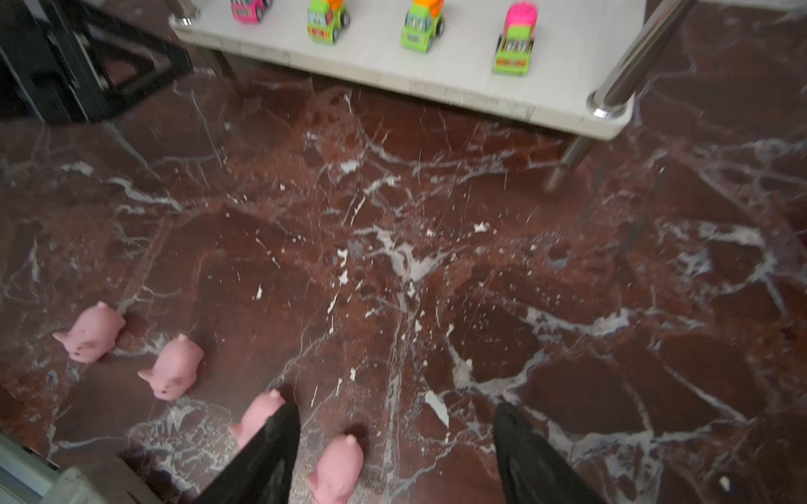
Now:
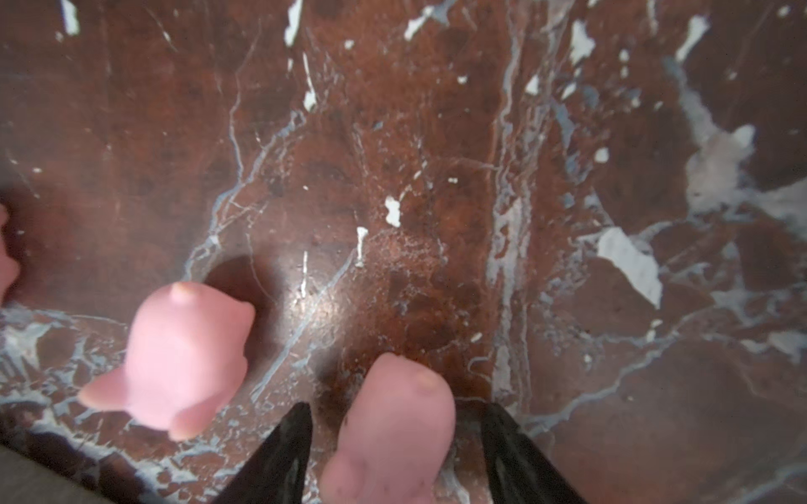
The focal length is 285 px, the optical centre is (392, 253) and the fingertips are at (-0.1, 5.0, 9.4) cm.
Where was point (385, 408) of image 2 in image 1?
[335, 450]
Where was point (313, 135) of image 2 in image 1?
[329, 342]
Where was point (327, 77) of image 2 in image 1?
[338, 324]
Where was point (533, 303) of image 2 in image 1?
[401, 419]
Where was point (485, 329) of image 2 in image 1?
[382, 430]
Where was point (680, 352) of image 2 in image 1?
[458, 450]
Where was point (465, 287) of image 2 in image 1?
[376, 409]
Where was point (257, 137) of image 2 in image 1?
[310, 340]
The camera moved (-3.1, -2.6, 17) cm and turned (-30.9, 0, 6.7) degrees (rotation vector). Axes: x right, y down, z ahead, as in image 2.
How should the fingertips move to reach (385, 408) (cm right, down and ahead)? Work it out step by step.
Same point in image 1: (335, 450)
Lens distortion: small, but non-square pixels can throw off triangulation
Depth by eye ≈ 7.8 cm
Right of the camera ≈ -0.2 cm
Down from the camera ≈ 4.0 cm
From the fingertips = (right, down, depth) - fingertips = (-0.2, 4.0, 7.8) - (-0.1, 5.0, 9.4) = (-0.1, -1.0, -1.6) cm
If I closed now, would that point be between the fingertips? maybe
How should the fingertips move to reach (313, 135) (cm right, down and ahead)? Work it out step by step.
Same point in image 1: (329, 342)
Lens distortion: small, but non-square pixels can throw off triangulation
Depth by eye ≈ 8.9 cm
Right of the camera ≈ -2.5 cm
Down from the camera ≈ -3.5 cm
From the fingertips = (right, down, depth) - fingertips = (-2.5, -3.5, 8.9) - (-0.1, 5.0, 9.4) = (-2.4, -8.5, -0.5) cm
If I closed now, would that point be between the fingertips? no
